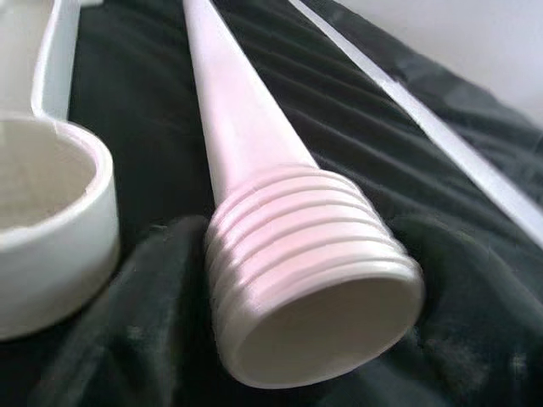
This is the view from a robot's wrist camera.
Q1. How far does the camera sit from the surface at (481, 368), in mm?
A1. 61

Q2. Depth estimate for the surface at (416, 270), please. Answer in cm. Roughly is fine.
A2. 7

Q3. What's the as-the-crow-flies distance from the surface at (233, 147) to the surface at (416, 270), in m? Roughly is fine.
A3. 0.07

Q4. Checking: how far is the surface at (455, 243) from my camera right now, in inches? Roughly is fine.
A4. 3

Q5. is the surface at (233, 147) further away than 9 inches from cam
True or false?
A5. False

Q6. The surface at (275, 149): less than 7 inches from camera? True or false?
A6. True

